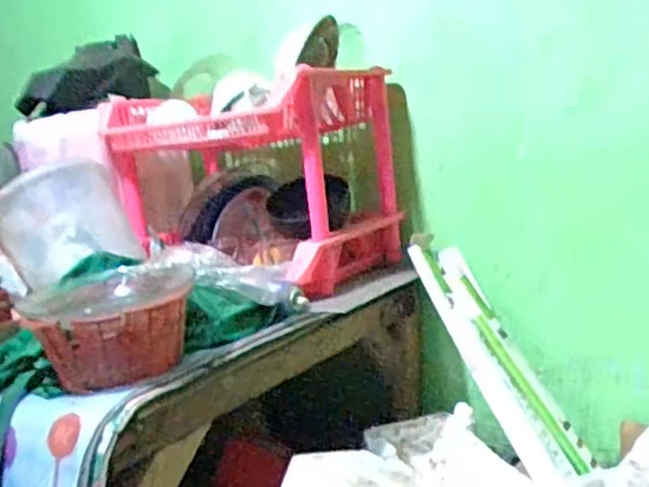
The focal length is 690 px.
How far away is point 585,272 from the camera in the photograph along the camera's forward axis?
3.776 ft

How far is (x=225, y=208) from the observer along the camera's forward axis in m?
1.22

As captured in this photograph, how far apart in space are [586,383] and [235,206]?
676mm

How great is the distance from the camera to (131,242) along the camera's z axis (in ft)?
3.84

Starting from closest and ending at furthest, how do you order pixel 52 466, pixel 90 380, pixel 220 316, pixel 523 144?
pixel 52 466, pixel 90 380, pixel 220 316, pixel 523 144

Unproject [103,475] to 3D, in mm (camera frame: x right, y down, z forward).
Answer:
(-229, 241, 720)

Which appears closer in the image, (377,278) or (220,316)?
(220,316)

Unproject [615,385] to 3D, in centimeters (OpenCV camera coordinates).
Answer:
(48.1, 23.6, 114.9)

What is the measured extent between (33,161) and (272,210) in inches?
18.88

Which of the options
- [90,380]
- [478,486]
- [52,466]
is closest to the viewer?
[52,466]

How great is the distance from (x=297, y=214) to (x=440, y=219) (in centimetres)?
27.2

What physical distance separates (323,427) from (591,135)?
0.63m

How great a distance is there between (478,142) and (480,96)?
0.08m

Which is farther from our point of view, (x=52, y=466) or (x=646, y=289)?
(x=646, y=289)

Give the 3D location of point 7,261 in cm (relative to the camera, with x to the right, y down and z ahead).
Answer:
(-46.0, 2.7, 100.8)

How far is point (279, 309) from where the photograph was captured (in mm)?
974

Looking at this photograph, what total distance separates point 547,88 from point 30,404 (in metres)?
0.89

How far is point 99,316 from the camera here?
0.77 m

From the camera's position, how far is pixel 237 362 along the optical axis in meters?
0.88

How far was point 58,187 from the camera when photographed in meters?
1.22

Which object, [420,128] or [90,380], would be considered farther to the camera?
[420,128]

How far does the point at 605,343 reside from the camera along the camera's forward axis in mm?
1151

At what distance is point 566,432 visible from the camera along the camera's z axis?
1.10m
